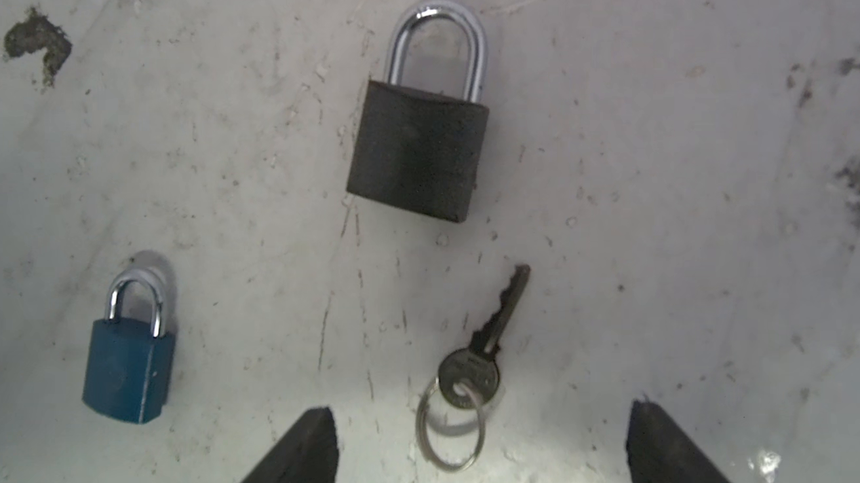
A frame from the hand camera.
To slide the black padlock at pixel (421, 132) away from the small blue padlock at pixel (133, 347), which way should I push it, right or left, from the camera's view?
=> right
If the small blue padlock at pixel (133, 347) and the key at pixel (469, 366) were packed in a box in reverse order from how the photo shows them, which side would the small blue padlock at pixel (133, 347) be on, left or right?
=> right
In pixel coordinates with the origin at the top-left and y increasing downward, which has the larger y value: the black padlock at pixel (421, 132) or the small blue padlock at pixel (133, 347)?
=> the small blue padlock
